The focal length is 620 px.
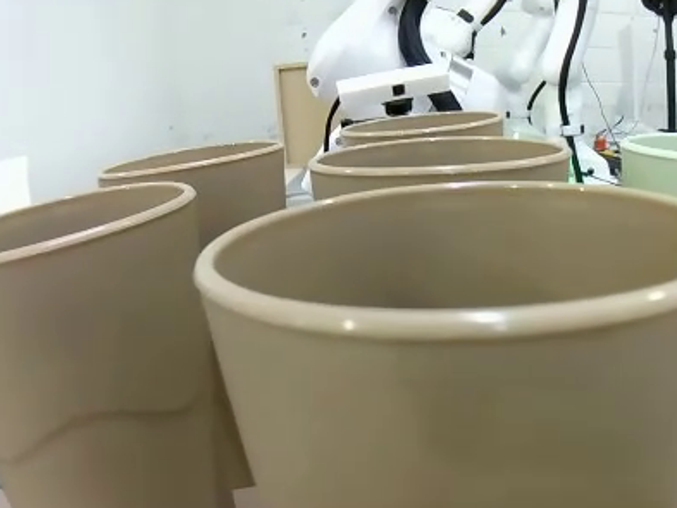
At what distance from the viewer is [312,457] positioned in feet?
0.22

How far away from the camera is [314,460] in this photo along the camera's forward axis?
6.8 centimetres

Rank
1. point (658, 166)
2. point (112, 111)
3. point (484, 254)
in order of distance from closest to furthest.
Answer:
point (484, 254), point (658, 166), point (112, 111)

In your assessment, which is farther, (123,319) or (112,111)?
(112,111)

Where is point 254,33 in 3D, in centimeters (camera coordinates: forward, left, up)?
(309.0, 45.4, 113.8)

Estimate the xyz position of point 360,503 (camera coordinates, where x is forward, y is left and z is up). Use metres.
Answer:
(0.067, -0.002, -0.028)

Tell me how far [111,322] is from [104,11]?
2.54 m

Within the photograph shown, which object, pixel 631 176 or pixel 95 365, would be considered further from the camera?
pixel 631 176

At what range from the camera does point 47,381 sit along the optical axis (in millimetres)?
138

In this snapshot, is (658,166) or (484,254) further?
(658,166)

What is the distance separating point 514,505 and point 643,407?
0.058 ft

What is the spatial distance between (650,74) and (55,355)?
9.602 ft

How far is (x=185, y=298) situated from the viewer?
16.3 centimetres

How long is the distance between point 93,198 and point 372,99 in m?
0.26

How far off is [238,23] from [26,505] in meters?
3.21

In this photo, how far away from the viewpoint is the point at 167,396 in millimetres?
159

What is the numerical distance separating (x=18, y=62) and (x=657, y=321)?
2.11m

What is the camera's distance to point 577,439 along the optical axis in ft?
0.19

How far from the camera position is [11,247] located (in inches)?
7.56

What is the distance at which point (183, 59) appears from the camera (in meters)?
3.11

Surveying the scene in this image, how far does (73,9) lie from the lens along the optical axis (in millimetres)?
2060

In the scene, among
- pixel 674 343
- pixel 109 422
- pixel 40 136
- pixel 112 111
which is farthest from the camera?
pixel 112 111

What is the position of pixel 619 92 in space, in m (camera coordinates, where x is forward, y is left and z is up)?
(2.597, -1.256, 0.770)
